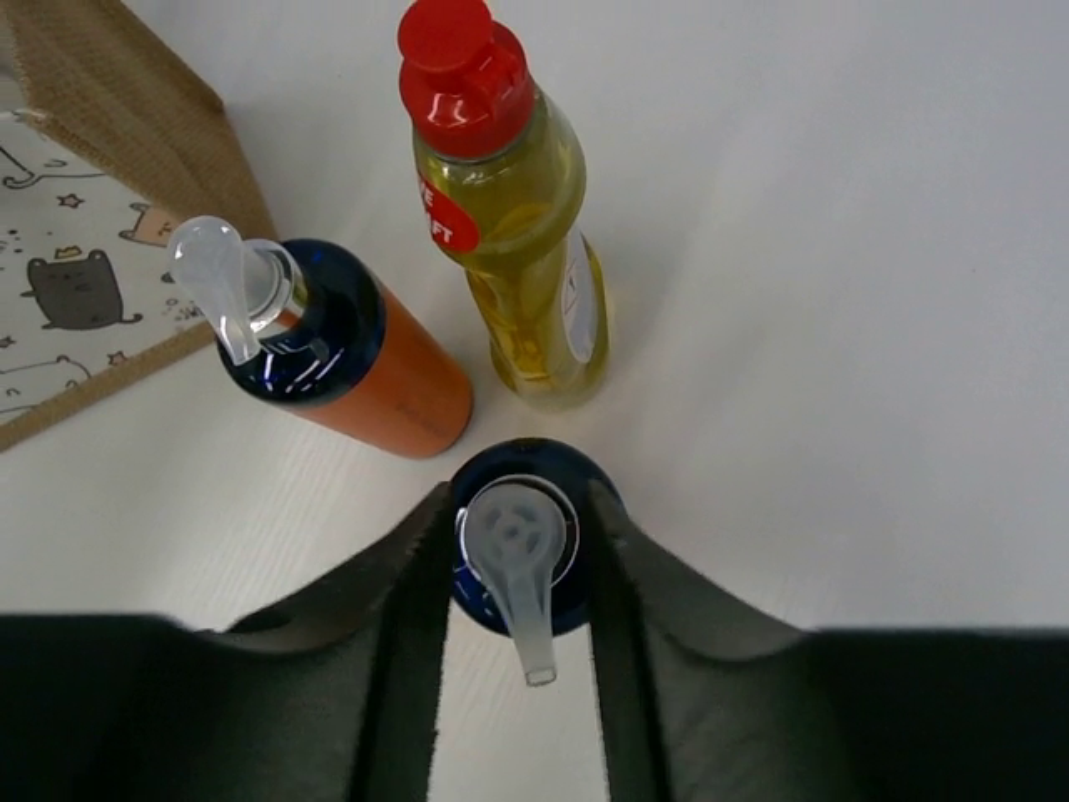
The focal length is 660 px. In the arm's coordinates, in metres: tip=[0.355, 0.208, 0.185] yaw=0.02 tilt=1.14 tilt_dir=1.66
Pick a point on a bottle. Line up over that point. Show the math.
Bottle: at (318, 341)
Spot straight below the gripper: (571, 540)
Gap right in the image ≈ -0.065 m
Gap up in the image ≈ 0.050 m
Image right, in the arm's axes = (cos(yaw), sin(yaw)) = (cos(0.02), sin(0.02)) = (1.000, 0.020)
Image up, in the arm's axes = (-sin(yaw), cos(yaw)) = (-0.020, 1.000)
Move = gap right * image right + gap up * image up = -0.065 * (1.000, 0.020) + 0.050 * (-0.020, 1.000) = (-0.066, 0.049) m
New position = tip + move = (0.355, 0.208) + (-0.066, 0.049) = (0.289, 0.257) m
Distance to move = sqrt((-0.066)^2 + 0.049^2) = 0.082 m
Lined up before the move (within 0.02 m)? 0.082 >= 0.02, so no
